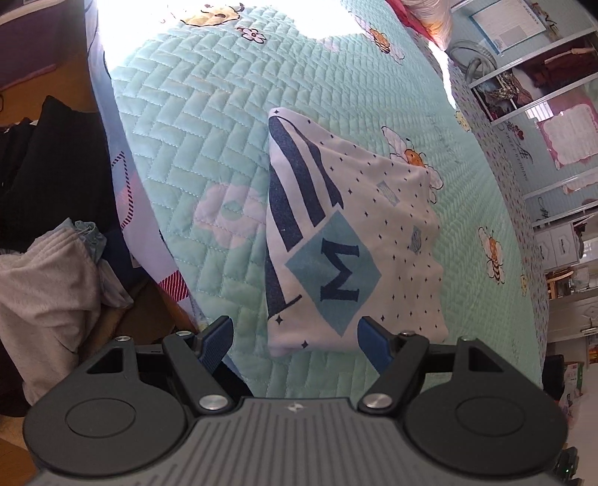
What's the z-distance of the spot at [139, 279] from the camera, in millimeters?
454 mm.
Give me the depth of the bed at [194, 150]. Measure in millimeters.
160 mm.
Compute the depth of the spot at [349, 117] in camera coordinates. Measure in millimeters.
268 mm.
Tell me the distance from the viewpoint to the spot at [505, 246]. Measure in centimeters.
62.1 cm.
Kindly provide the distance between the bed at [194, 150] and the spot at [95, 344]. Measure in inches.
16.0 in.
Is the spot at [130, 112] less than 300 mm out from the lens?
Yes.
